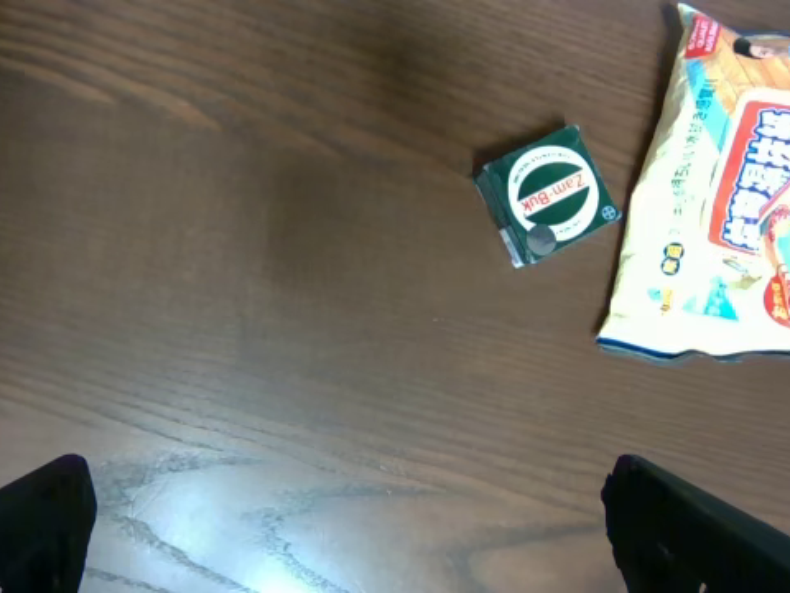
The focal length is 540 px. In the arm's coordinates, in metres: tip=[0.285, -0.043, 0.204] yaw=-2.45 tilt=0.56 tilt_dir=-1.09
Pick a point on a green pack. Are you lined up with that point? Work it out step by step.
Green pack: pixel (543, 190)
Spot straight below the gripper: (294, 390)
Offset right in the image ≈ 0.138 m
Offset up in the image ≈ 0.113 m
Image right, in the arm's axes = (cos(yaw), sin(yaw)) = (cos(-2.45), sin(-2.45)) = (-0.770, -0.638)
Image up, in the arm's axes = (-sin(yaw), cos(yaw)) = (0.638, -0.770)
Move = offset right × image right + offset up × image up = 0.138 × (-0.770, -0.638) + 0.113 × (0.638, -0.770) = (-0.034, -0.175) m
Goal = tip + move = (0.285, -0.043) + (-0.034, -0.175) = (0.251, -0.218) m
Length of the move = √((-0.034)² + (-0.175)²) = 0.178 m
Lined up (within 0.02 m)? 0.178 ≥ 0.02, so no
